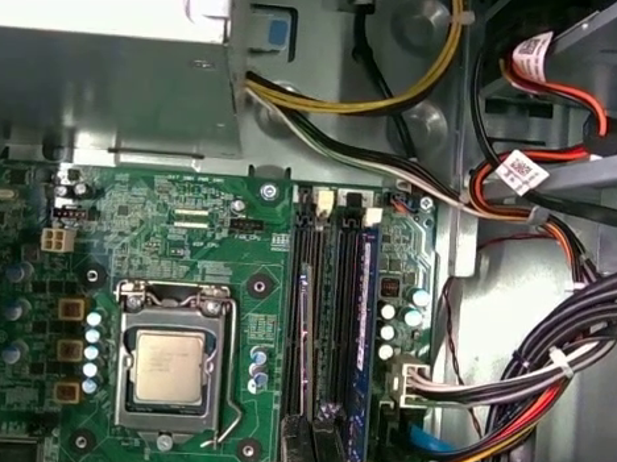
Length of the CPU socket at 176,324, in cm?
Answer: Around 6.7 cm, longest side.
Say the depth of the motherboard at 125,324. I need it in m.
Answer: Somewhere near 0.230 m.
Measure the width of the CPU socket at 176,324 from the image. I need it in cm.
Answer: My estimate is 4.5 cm.
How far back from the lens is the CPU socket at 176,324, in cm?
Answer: Its depth is about 23.1 cm.
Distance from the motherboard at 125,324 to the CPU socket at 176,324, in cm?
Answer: I get 2.2 cm.
